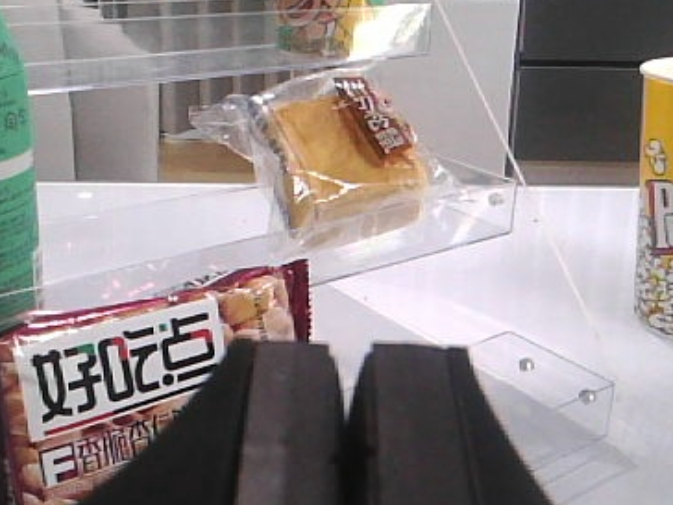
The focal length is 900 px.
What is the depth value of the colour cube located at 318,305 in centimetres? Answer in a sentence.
No colour cube in view, so I can't say.
